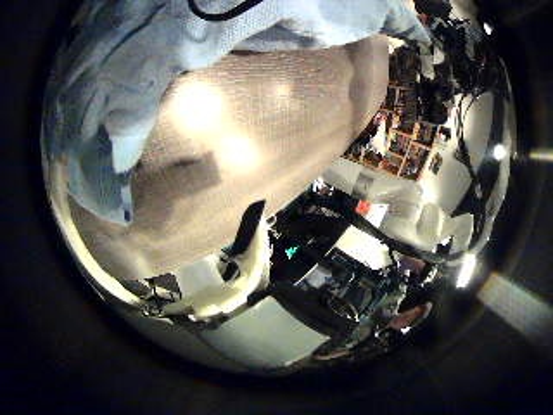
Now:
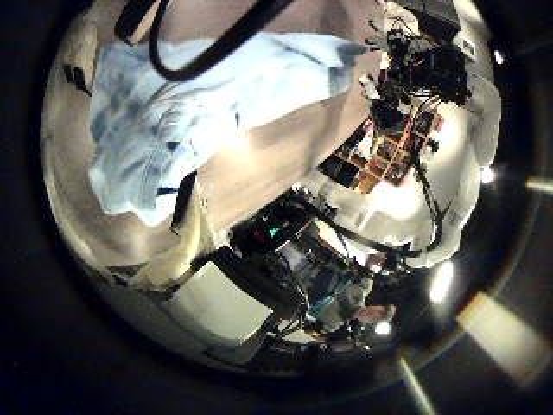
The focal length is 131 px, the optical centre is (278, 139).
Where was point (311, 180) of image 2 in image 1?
[340, 172]
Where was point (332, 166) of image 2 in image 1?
hidden
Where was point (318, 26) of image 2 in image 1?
out of view
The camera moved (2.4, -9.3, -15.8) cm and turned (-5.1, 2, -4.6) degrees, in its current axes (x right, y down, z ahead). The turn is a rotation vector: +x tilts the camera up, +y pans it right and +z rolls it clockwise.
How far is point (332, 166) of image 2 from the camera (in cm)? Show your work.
Same point in image 1: hidden, so can't triangulate
Depth by eye ~ 222.0 cm
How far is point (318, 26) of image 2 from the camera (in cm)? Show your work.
Same point in image 1: out of view, so can't triangulate
Depth by eye ~ 19.9 cm
